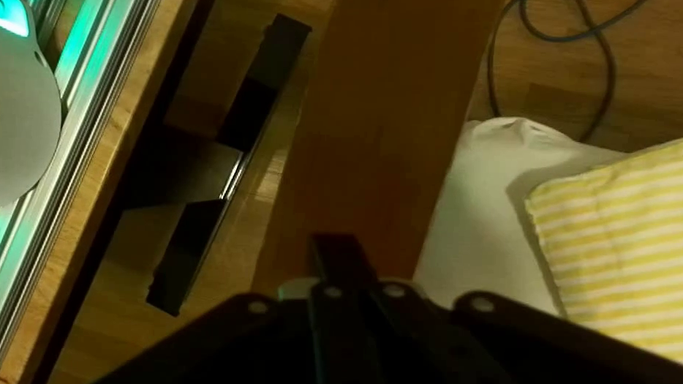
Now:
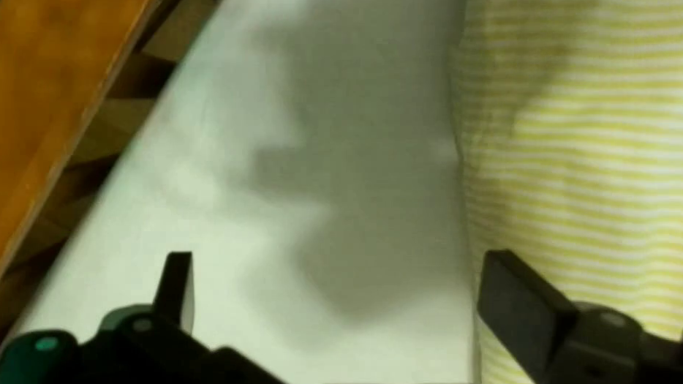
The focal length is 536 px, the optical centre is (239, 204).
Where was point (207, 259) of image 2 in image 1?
out of view
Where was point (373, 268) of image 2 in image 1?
out of view
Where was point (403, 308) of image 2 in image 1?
out of view
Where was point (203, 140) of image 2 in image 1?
out of view
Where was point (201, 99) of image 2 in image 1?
out of view
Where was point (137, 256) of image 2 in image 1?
out of view
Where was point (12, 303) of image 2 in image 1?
out of view
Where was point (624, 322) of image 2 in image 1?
on the gripper
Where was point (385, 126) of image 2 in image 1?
out of view
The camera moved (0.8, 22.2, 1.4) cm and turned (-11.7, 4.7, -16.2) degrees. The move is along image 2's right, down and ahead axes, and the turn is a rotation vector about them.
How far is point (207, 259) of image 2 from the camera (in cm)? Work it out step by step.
Match in image 1: out of view, so can't triangulate
Depth ≈ 38.7 cm
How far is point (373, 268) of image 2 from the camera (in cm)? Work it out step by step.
Match in image 1: out of view, so can't triangulate
Depth ≈ 36.8 cm
